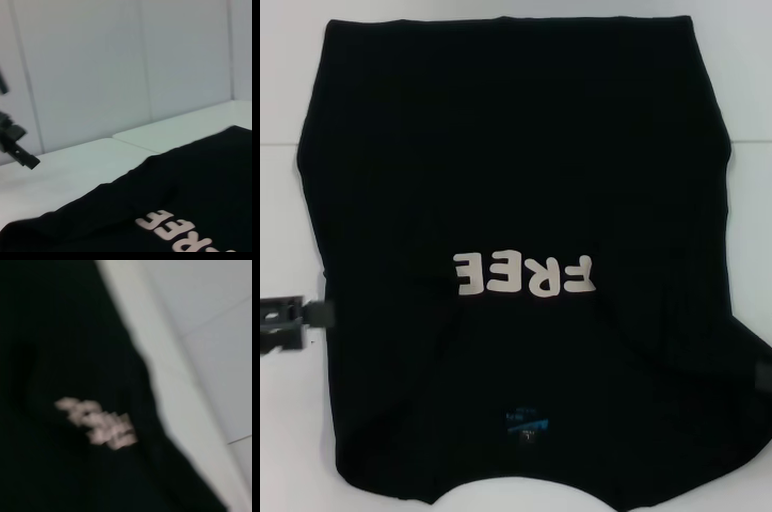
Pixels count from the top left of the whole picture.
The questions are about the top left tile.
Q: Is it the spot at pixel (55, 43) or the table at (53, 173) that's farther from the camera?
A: The spot at pixel (55, 43)
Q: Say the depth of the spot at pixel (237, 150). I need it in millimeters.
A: Around 724 mm
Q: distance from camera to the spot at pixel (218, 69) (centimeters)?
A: Around 120 cm
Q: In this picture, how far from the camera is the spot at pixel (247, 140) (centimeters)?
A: Around 78 cm
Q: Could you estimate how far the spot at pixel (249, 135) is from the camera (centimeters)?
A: Around 81 cm
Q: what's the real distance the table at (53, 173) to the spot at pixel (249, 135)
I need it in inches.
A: Around 19 in
